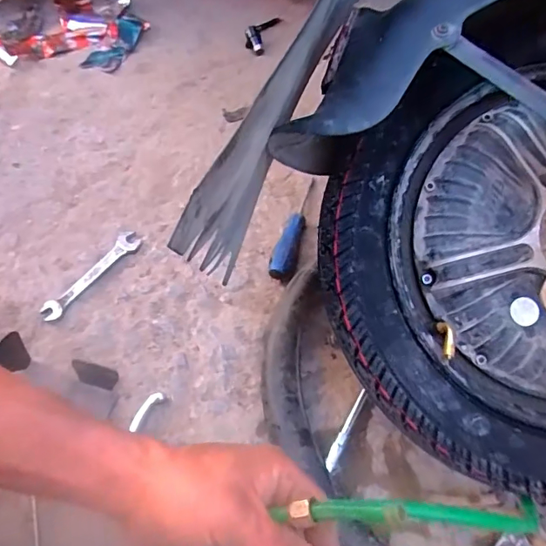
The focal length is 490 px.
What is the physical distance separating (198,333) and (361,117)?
1.132 feet

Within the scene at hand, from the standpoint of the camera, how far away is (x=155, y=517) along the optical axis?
0.26 meters

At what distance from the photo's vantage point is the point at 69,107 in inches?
32.60

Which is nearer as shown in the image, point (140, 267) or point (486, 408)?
point (486, 408)

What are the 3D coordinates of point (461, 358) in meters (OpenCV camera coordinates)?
(0.136, 0.062, 0.350)

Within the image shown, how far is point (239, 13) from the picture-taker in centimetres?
94.4

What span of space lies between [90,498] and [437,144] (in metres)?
0.33

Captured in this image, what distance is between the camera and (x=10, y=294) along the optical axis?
0.63m

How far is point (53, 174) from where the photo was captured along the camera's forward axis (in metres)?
0.74

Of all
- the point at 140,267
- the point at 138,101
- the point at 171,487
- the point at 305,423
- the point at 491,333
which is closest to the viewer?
the point at 171,487

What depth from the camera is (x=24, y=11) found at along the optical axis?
983mm

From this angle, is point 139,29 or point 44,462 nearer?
point 44,462

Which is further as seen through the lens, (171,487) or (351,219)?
(351,219)

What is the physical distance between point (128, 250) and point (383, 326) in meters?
0.41

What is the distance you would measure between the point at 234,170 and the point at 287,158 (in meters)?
0.13

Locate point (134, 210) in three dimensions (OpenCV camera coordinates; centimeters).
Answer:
(-19.5, -8.8, 68.6)

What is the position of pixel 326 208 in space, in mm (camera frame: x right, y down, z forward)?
(40, -48, 365)

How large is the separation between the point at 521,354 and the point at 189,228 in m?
0.24

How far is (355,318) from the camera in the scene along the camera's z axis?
13.53 inches

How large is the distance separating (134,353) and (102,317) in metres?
0.07

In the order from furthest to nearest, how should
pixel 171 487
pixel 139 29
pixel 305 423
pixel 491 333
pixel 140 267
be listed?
pixel 139 29 → pixel 140 267 → pixel 305 423 → pixel 491 333 → pixel 171 487

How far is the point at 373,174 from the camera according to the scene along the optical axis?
1.178ft

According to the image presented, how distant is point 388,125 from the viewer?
0.36 m
